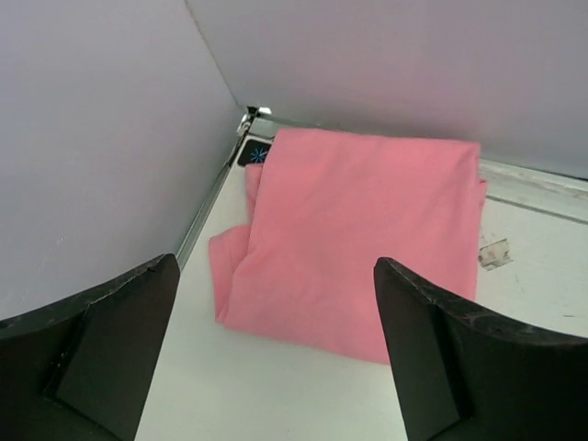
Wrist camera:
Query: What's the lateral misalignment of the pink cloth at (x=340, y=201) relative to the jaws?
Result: Right by 5.4 cm.
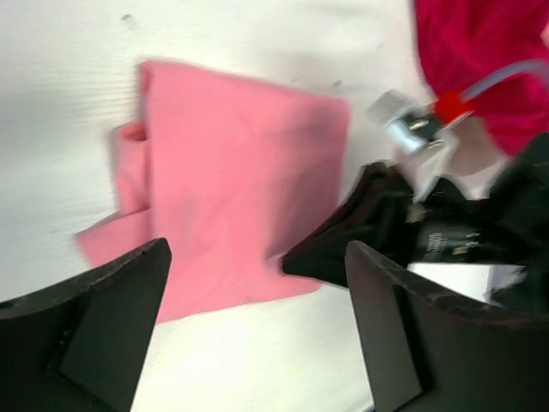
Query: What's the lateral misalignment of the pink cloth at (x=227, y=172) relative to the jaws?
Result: Left by 2.9 cm.
